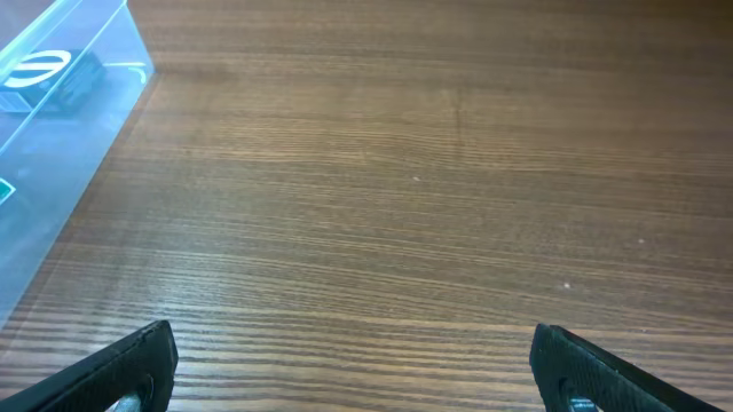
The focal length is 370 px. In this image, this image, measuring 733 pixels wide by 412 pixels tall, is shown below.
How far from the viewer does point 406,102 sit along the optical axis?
1.081 feet

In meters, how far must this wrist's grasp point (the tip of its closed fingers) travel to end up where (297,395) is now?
0.116

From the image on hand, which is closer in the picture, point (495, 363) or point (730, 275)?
point (495, 363)

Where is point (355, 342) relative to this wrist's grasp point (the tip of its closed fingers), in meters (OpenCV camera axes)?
(-0.004, 0.041, 0.109)

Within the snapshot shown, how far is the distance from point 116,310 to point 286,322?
0.333 ft

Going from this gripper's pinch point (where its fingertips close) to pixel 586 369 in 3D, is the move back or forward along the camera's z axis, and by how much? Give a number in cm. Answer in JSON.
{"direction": "back", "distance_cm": 2.1}

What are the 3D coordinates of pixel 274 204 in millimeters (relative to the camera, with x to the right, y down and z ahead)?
(-63, 0, 263)

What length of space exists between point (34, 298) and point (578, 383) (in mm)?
282

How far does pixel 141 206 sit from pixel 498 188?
256mm

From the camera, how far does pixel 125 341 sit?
3.03 inches

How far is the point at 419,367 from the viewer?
19.5cm

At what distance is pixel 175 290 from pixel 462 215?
0.189 metres

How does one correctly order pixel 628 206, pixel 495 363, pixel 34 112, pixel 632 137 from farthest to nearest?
pixel 632 137 → pixel 628 206 → pixel 34 112 → pixel 495 363

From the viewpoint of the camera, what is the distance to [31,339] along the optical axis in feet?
0.675

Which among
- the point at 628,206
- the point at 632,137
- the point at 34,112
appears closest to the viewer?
the point at 34,112

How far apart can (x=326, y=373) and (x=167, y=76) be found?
12.59 inches

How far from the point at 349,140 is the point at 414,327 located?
0.518 ft

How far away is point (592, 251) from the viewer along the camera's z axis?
236 mm

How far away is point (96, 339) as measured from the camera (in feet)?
0.674

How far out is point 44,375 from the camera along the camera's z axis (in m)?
0.194

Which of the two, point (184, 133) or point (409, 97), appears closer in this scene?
point (184, 133)

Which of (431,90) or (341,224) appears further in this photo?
(431,90)

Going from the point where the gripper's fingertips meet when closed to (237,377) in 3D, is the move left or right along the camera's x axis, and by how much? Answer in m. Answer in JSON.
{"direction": "left", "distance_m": 0.065}

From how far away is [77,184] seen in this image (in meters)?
0.263

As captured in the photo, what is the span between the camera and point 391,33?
404mm

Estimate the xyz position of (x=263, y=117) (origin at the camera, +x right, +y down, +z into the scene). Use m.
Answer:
(-0.085, -0.075, 0.319)

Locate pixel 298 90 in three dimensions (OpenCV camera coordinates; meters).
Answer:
(-0.060, -0.105, 0.342)
